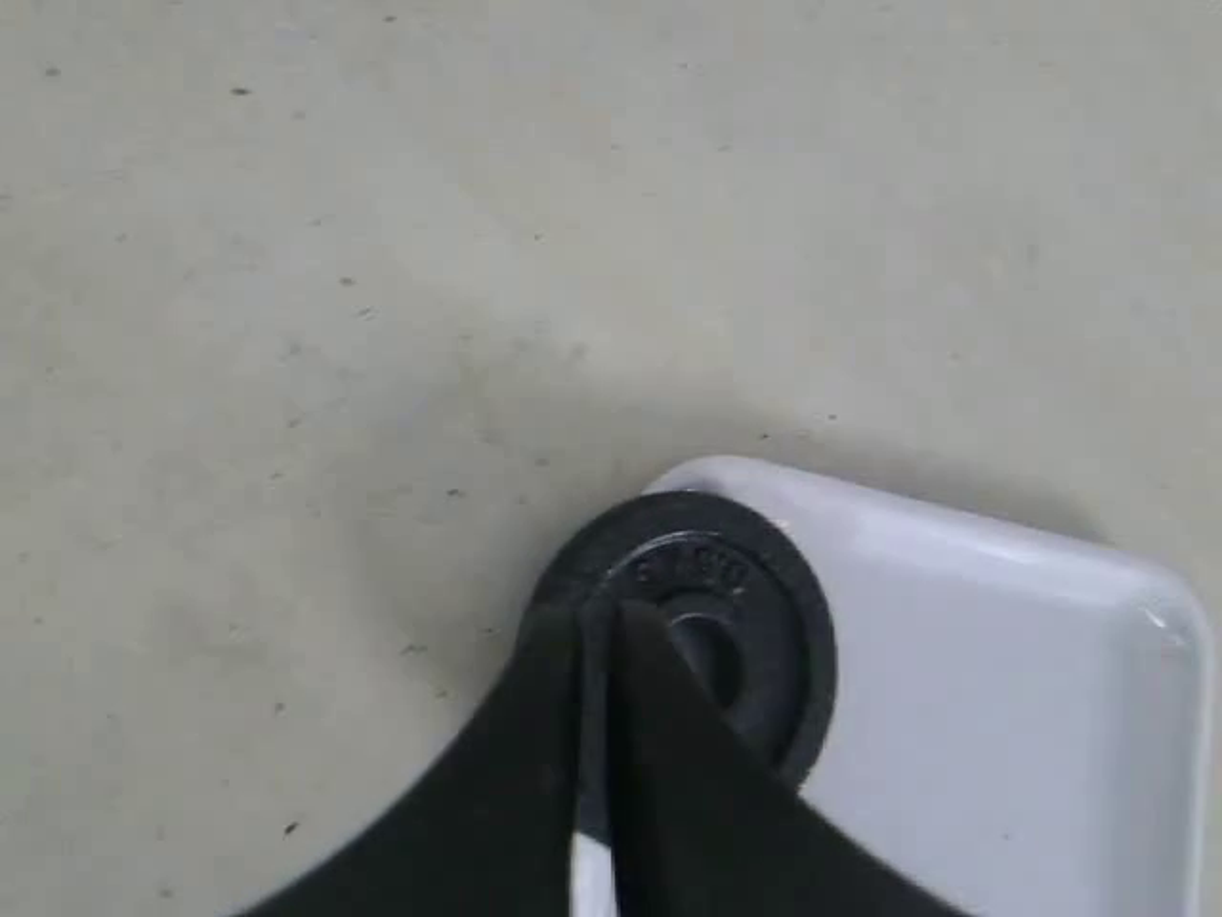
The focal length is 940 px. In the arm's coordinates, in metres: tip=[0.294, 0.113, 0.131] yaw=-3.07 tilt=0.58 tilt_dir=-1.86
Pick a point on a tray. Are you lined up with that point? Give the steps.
Tray: at (993, 709)
Where the gripper would land: (476, 626)
Offset right in the image ≈ 0.158 m
Offset up in the image ≈ -0.023 m
Image right, in the arm's axes = (cos(yaw), sin(yaw)) = (cos(-3.07), sin(-3.07)) = (-0.997, -0.072)
Image up, in the arm's axes = (-sin(yaw), cos(yaw)) = (0.072, -0.997)
Move = offset right × image right + offset up × image up = 0.158 × (-0.997, -0.072) + (-0.023) × (0.072, -0.997) = (-0.159, 0.012) m
Goal = tip + move = (0.294, 0.113) + (-0.159, 0.012) = (0.135, 0.125) m
Length of the move = √((-0.159)² + 0.012²) = 0.159 m
Lined up (within 0.02 m)? 0.159 ≥ 0.02, so no
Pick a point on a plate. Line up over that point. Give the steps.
Plate: at (764, 595)
Where the gripper would land: (476, 626)
Offset right in the image ≈ 0.075 m
Offset up in the image ≈ 0.009 m
Image right, in the arm's axes = (cos(yaw), sin(yaw)) = (cos(-3.07), sin(-3.07)) = (-0.997, -0.072)
Image up, in the arm's axes = (-sin(yaw), cos(yaw)) = (0.072, -0.997)
Move = offset right × image right + offset up × image up = 0.075 × (-0.997, -0.072) + 0.009 × (0.072, -0.997) = (-0.074, -0.014) m
Goal = tip + move = (0.294, 0.113) + (-0.074, -0.014) = (0.220, 0.099) m
Length of the move = √((-0.074)² + (-0.014)²) = 0.075 m
Lined up to begin with (within 0.02 m)? 0.075 ≥ 0.02, so no
